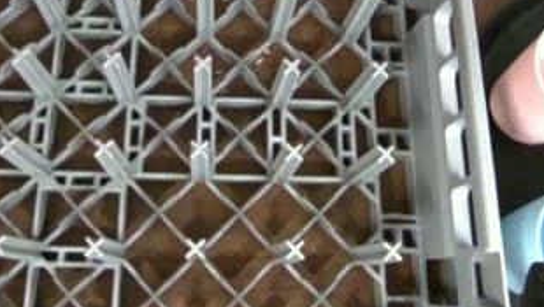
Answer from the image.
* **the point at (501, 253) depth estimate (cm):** 31.3
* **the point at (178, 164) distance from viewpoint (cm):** 39.8
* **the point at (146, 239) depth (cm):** 38.7
